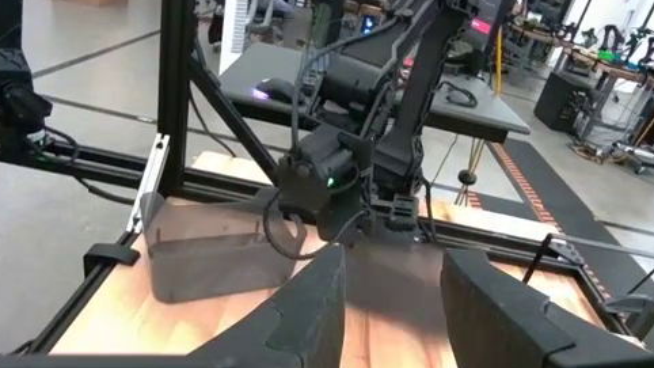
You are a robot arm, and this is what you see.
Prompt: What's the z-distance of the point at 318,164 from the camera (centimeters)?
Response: 45.2 centimeters.

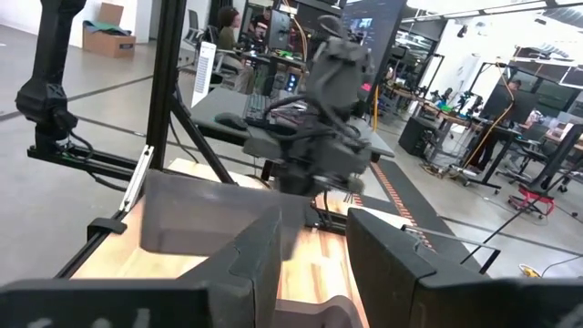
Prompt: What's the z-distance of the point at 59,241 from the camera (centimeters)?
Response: 146.3 centimeters.

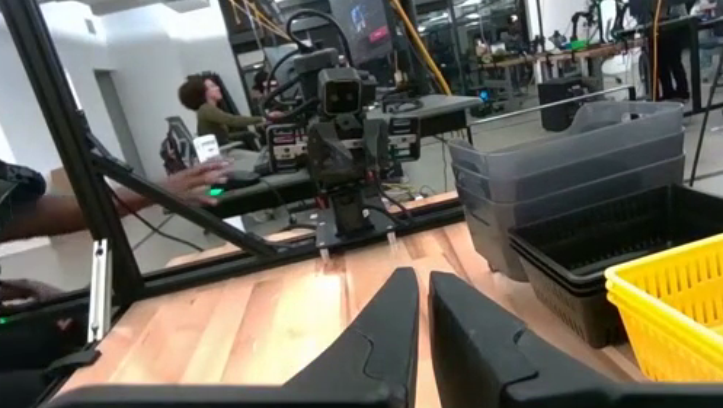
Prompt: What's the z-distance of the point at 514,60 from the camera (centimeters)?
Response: 492.5 centimeters.

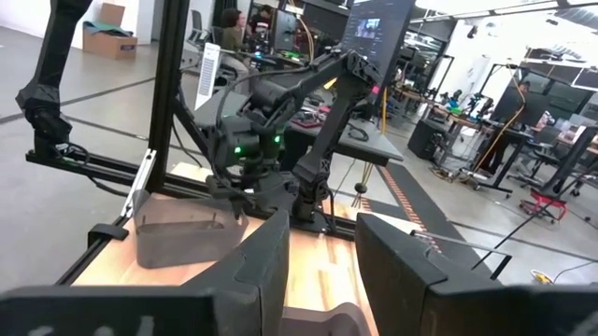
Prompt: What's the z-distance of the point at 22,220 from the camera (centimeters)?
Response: 154.6 centimeters.

